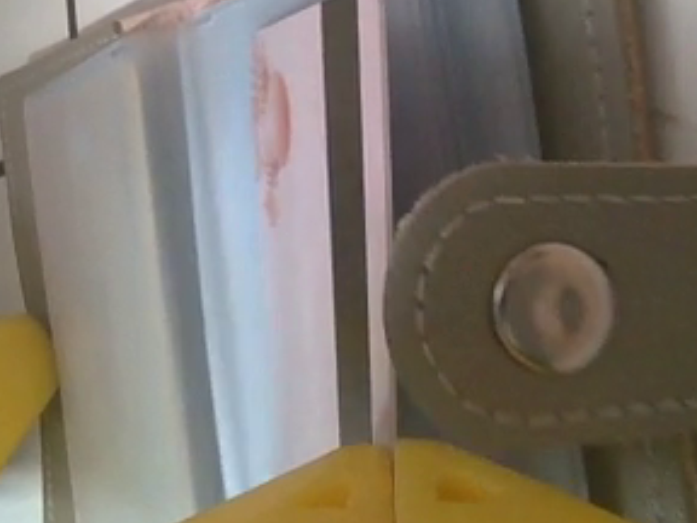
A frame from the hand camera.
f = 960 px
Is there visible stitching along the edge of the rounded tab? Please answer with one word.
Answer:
Yes
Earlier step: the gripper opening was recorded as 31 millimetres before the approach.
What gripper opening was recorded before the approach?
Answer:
The recorded gripper opening was 31 millimetres.
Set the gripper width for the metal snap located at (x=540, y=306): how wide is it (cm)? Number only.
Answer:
1.1
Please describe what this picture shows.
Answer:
The picture shows a close view of a greyish-brown item with a stitched, rounded tab bearing a round metal fastener, beside pale panels under a clear-looking cover, with yellow gripper parts at the edges of the frame.
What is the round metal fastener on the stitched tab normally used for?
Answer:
It is normally used to hold a flap or strap closed.
